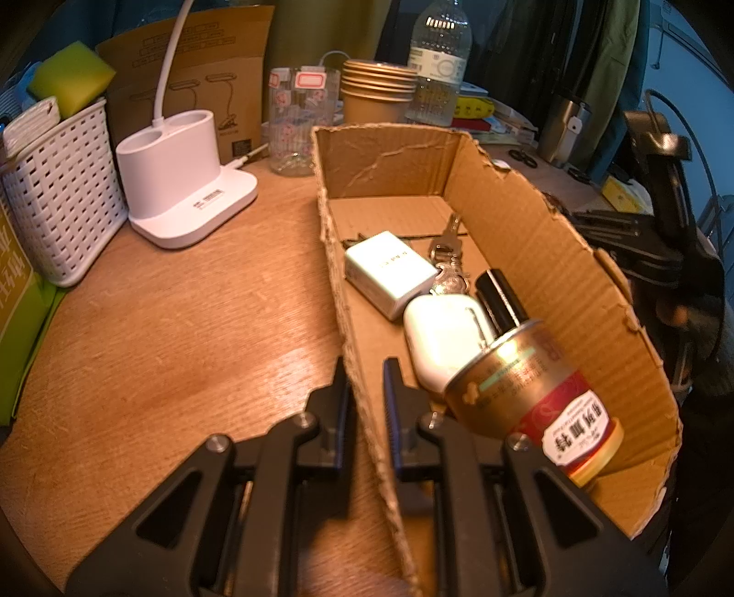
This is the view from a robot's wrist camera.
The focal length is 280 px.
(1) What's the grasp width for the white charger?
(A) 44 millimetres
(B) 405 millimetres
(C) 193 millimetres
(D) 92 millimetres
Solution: (A)
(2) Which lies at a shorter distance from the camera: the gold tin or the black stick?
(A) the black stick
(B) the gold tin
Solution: (B)
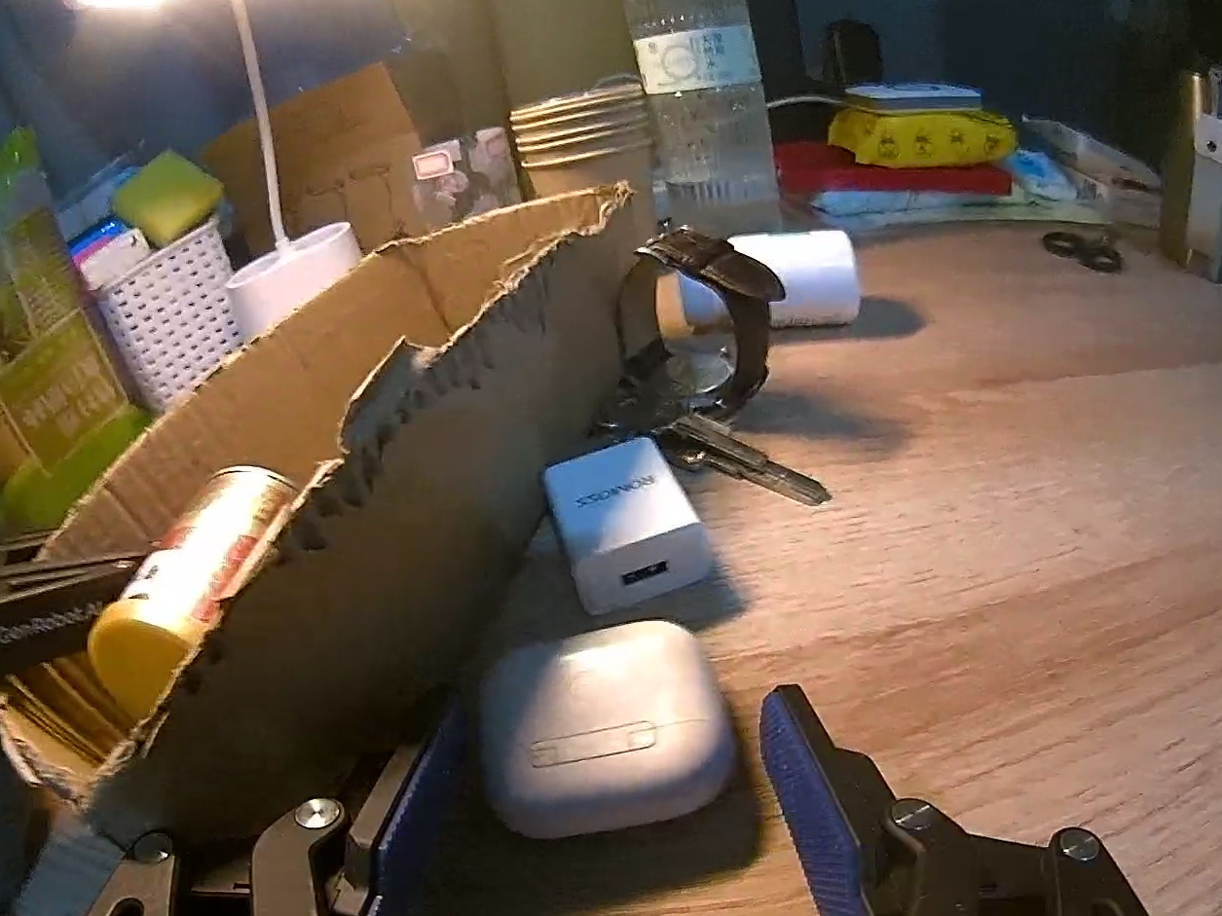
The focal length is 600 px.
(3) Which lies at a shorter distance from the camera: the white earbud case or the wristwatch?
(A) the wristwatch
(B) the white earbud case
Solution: (B)
